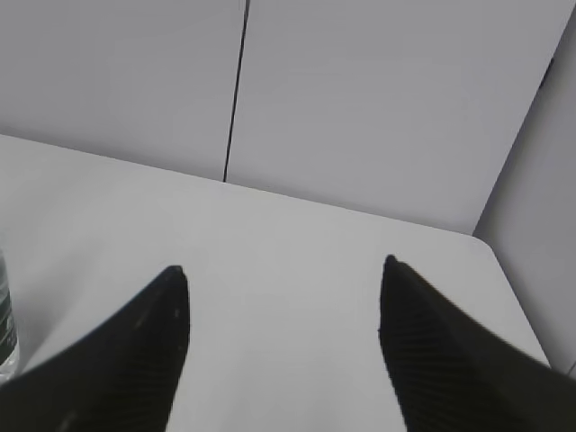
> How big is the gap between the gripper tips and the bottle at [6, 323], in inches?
11.0
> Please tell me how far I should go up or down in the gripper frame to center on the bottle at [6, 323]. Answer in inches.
down 5.3
